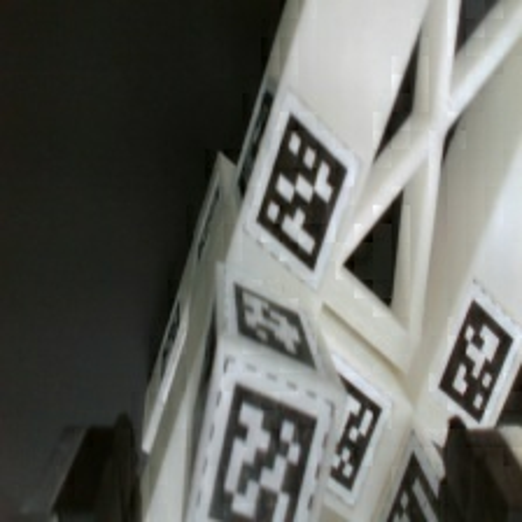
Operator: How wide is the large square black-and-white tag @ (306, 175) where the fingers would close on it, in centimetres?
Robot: Somewhere near 2.5 centimetres.
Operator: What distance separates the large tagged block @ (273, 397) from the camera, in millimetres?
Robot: 79 millimetres or so.
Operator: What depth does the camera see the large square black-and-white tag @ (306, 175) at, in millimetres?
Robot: Around 103 millimetres.
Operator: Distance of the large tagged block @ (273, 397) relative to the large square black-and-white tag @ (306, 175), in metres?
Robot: Around 0.039 metres, point to point.
